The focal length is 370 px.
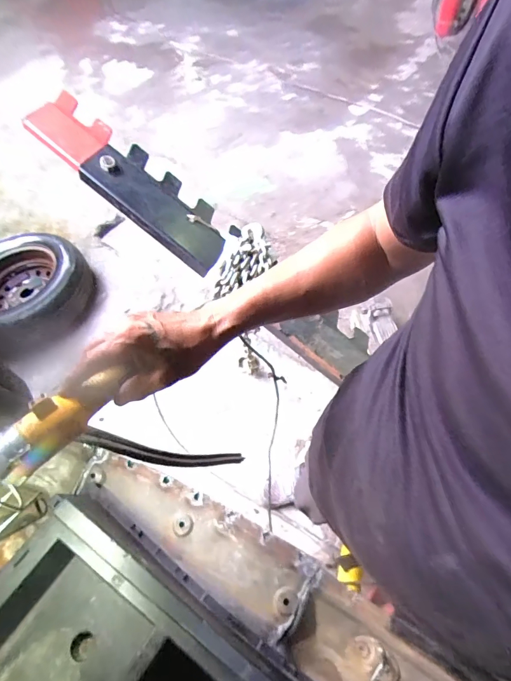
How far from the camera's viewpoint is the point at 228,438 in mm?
1613

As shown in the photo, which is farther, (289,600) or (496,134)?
(289,600)

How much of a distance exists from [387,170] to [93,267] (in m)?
1.575

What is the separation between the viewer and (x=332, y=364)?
1.020 metres

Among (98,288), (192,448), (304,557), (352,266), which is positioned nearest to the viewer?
(352,266)

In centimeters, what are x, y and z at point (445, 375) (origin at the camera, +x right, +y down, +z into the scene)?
(11.3, 2.1, 22.3)

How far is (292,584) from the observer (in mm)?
500

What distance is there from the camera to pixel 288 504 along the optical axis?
1.181m

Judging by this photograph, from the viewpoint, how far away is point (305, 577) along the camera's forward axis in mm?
498

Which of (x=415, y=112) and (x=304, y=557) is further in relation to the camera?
(x=415, y=112)

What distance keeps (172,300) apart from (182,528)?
47.71 inches

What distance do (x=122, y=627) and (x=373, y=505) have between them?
1.257 ft

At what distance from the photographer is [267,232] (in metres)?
1.885

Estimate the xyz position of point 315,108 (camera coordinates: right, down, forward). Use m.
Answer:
(0.383, -1.481, 2.386)

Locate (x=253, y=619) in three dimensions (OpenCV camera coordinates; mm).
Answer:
(-3, 358, 480)

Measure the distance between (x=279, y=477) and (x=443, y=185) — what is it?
3.771 ft

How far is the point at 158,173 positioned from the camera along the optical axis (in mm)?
2300

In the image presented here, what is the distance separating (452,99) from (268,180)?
1.971m

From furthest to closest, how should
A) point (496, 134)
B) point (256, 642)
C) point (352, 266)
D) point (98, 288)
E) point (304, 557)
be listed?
1. point (98, 288)
2. point (304, 557)
3. point (256, 642)
4. point (352, 266)
5. point (496, 134)

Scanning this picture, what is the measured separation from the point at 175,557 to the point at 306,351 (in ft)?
2.087

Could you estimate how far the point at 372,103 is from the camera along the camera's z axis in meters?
2.370

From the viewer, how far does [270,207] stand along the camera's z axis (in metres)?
1.948

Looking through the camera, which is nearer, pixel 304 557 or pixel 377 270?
pixel 377 270
